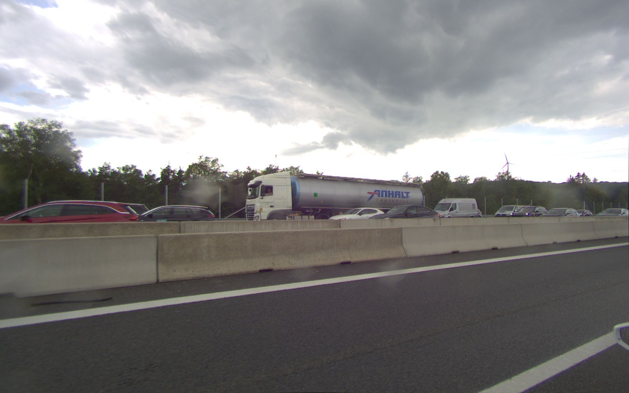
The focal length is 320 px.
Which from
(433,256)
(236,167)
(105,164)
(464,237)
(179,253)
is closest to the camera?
(179,253)

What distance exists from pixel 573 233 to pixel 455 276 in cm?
1091

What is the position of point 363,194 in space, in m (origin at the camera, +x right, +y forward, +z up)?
(3.78, 26.09, 0.38)

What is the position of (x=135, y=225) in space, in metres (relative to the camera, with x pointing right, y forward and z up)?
(-5.26, 9.37, -0.75)

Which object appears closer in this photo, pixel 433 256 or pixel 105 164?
pixel 433 256

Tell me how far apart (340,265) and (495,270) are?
11.0ft

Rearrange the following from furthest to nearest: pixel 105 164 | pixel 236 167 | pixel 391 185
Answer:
1. pixel 105 164
2. pixel 236 167
3. pixel 391 185

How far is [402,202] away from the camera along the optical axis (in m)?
28.1

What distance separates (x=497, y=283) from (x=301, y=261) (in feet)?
12.6

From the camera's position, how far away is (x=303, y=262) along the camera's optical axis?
7083mm

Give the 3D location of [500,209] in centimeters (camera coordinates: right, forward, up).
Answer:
(2117, 3718, -117)

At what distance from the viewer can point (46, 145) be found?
153 ft

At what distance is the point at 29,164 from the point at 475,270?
6223 cm

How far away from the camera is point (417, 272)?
703cm

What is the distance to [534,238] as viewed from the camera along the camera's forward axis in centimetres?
1221

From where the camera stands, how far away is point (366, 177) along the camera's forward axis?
26.7 meters

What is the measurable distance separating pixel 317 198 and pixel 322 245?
16521mm

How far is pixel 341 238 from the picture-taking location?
7.81 meters

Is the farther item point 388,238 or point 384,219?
point 384,219

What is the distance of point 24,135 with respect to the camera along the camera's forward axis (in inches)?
1933

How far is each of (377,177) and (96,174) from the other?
76447mm

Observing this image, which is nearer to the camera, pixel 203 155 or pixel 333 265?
pixel 333 265

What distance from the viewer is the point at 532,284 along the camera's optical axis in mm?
6032
